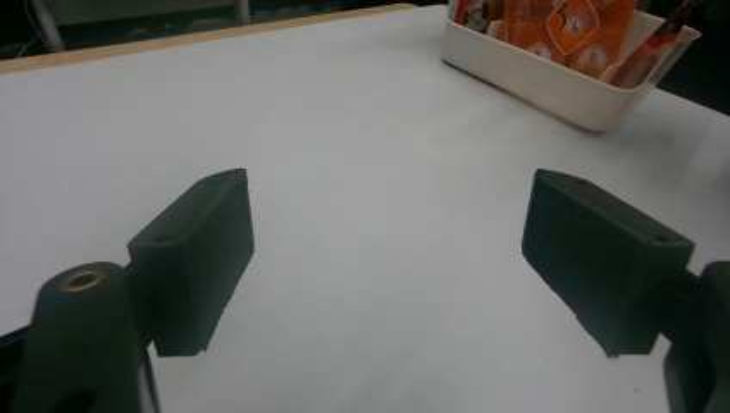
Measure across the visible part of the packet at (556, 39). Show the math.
Physical span: about 13.3 cm
Endpoints: (500, 39), (622, 39)
Apparent span = 622 - 500 = 122 px
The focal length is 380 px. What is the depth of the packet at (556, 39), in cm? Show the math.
Depth = focal length * physical span / apparent span = 380 * 13.3 / 122 = 41.4 cm
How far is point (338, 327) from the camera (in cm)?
18.9
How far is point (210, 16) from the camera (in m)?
2.024
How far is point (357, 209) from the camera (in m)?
0.255
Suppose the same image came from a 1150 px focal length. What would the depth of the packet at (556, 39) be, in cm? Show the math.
Depth = focal length * physical span / apparent span = 1150 * 13.3 / 122 = 125.4 cm
